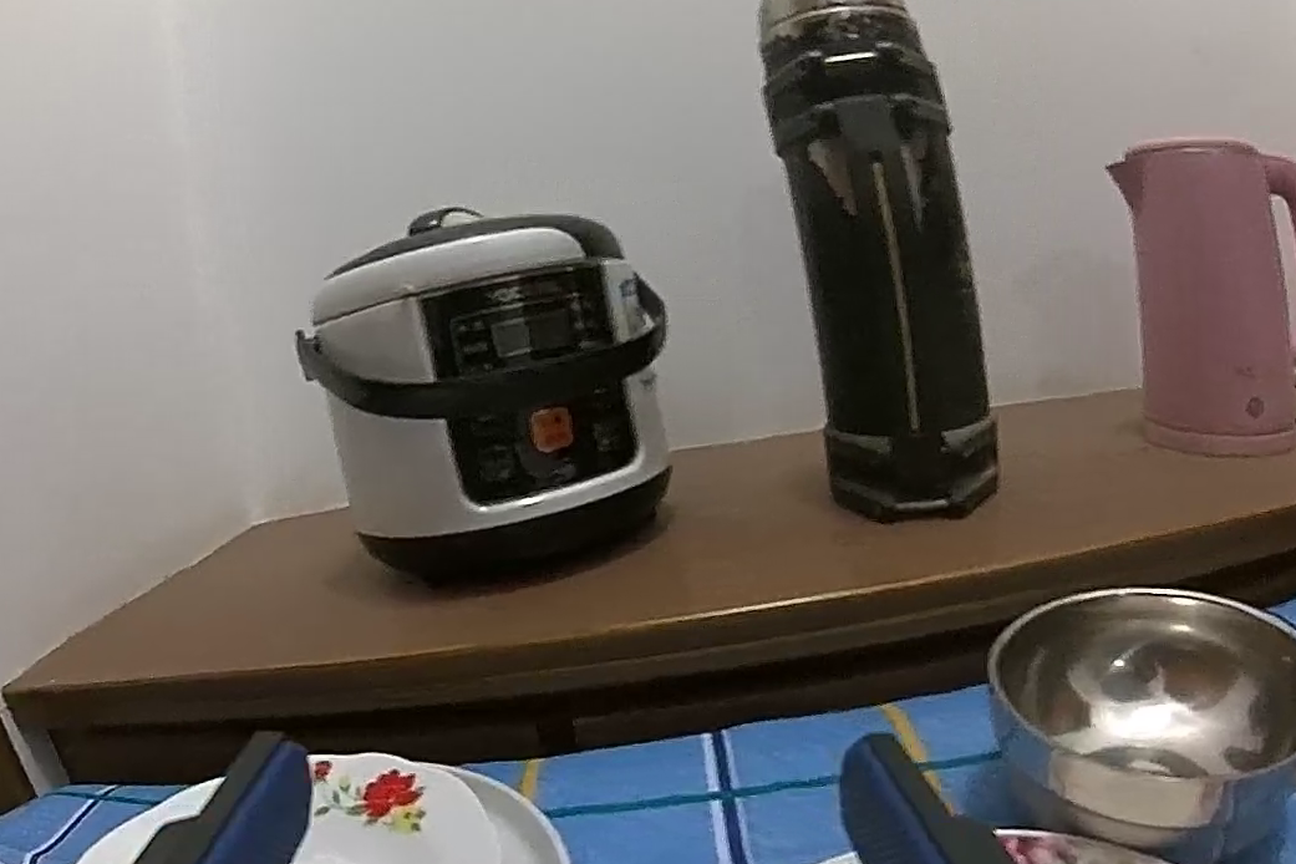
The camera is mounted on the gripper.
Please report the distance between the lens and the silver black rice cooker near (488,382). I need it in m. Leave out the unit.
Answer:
0.393
